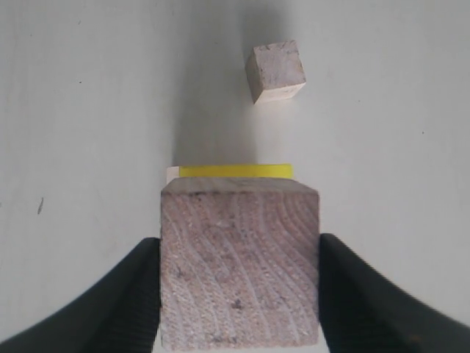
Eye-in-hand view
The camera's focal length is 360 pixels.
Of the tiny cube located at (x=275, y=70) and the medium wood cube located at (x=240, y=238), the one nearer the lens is the medium wood cube.
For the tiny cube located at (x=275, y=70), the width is 0.051 metres.
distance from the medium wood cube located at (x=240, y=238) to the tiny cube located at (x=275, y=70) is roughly 0.229 metres
